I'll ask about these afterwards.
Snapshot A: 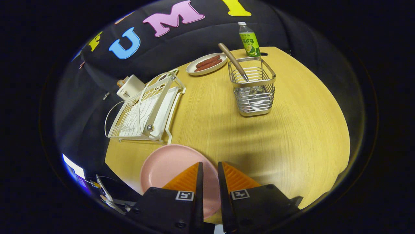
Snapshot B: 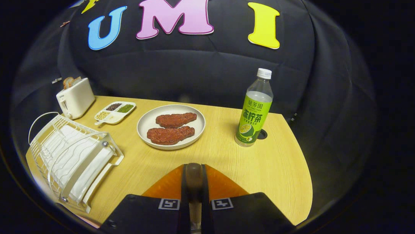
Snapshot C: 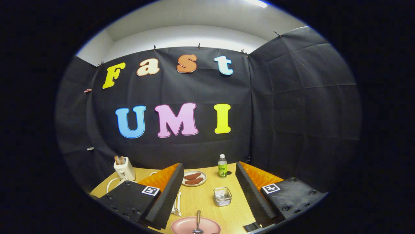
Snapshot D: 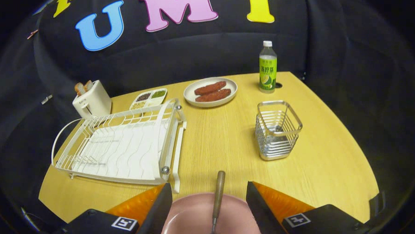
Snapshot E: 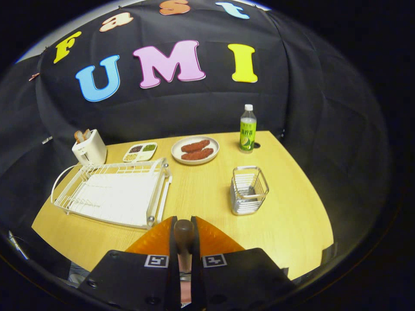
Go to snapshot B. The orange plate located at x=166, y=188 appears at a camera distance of 8.8 cm.
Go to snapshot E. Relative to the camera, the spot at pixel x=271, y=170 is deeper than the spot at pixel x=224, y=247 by 38.6 cm.
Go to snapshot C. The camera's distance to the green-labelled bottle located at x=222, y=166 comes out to 61.3 cm.
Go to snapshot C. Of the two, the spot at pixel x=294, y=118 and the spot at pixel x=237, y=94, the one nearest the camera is the spot at pixel x=294, y=118.
